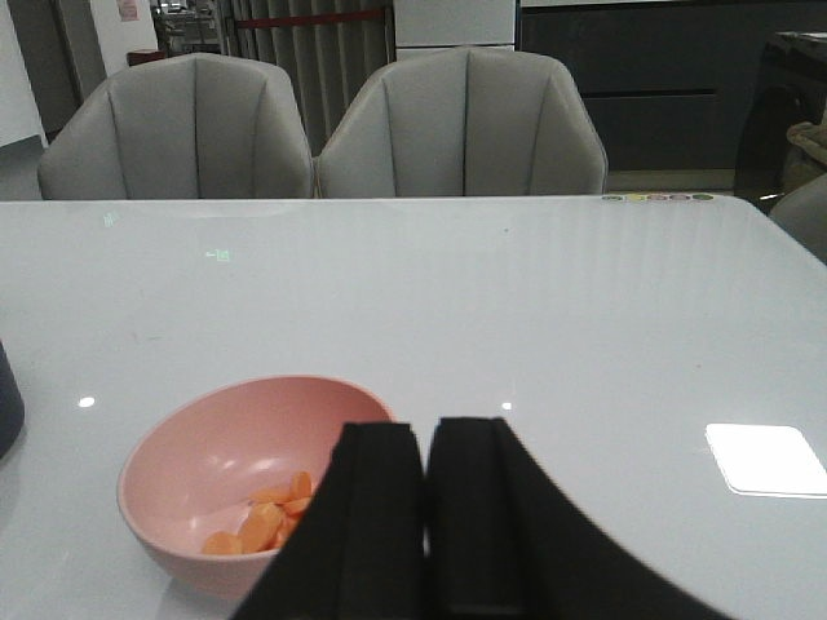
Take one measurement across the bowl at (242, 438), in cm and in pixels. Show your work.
Physical size ~ 13.4 cm
Edge pixels: (156, 561), (309, 376)
Size in pixels = sqrt((309 - 156)**2 + (561 - 376)**2) = 240 px
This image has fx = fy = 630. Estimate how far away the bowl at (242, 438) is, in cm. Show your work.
Distance from the camera = focal length * physical size / size in pixels = 630 * 13.4 / 240 = 35.2 cm
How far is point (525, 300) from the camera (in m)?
0.579
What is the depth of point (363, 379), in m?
0.476
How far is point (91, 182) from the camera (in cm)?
109.6
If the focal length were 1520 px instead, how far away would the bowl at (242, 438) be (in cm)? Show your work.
Distance from the camera = focal length * physical size / size in pixels = 1520 * 13.4 / 240 = 84.9 cm
